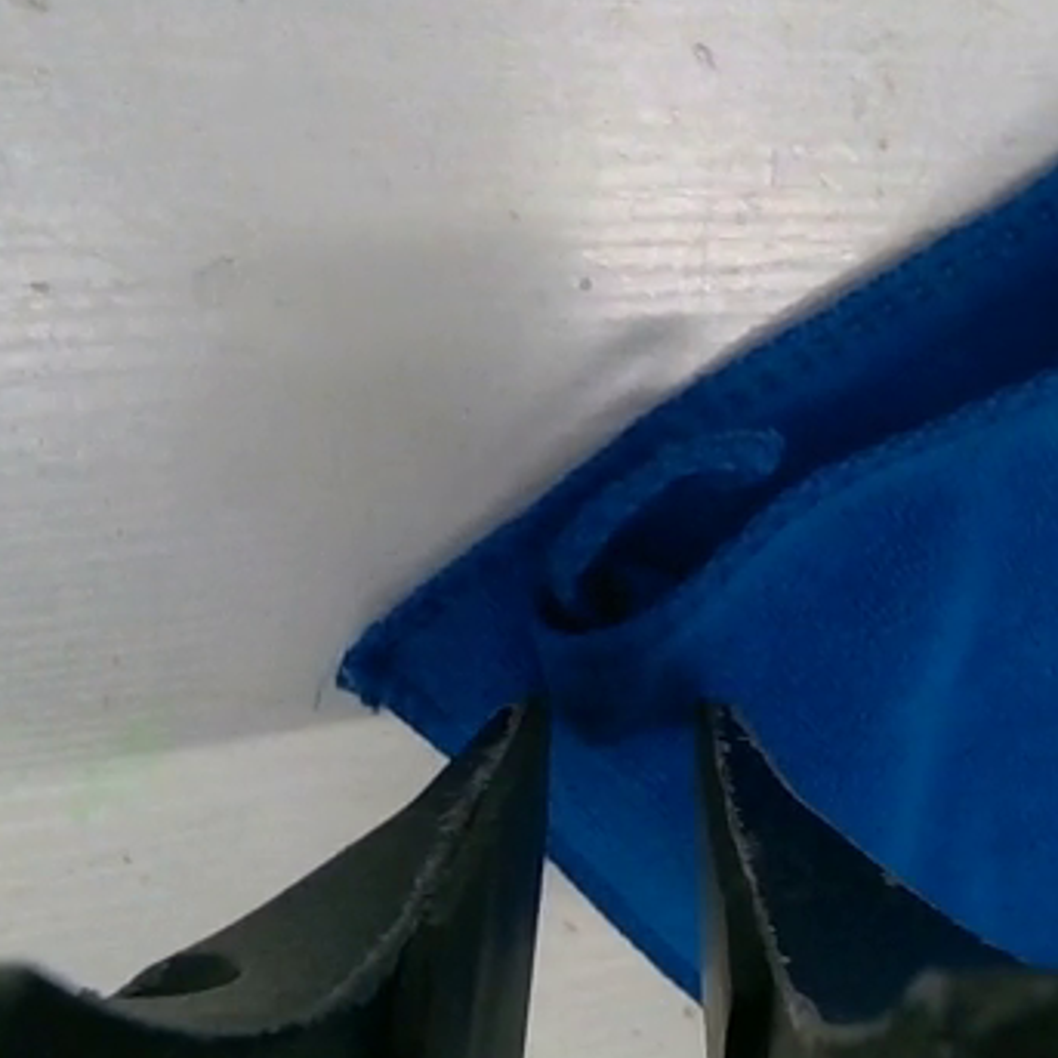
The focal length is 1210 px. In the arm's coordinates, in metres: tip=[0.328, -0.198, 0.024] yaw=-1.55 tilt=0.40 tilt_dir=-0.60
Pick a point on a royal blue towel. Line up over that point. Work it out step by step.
Royal blue towel: pixel (1056, 550)
Where the gripper would land: (616, 693)
Error right in the picture ≈ 0.061 m
Error up in the picture ≈ 0.011 m
Picture right, in the arm's axes = (cos(yaw), sin(yaw)) = (cos(-1.55), sin(-1.55)) = (0.021, -1.000)
Picture up, in the arm's axes = (-sin(yaw), cos(yaw)) = (1.000, 0.021)
Move = error right × picture right + error up × picture up = 0.061 × (0.021, -1.000) + 0.011 × (1.000, 0.021) = (0.012, -0.061) m
Goal = tip + move = (0.328, -0.198) + (0.012, -0.061) = (0.340, -0.259) m
Length of the move = √(0.012² + (-0.061)²) = 0.062 m
Already lined up (within 0.02 m)? 0.062 ≥ 0.02, so no
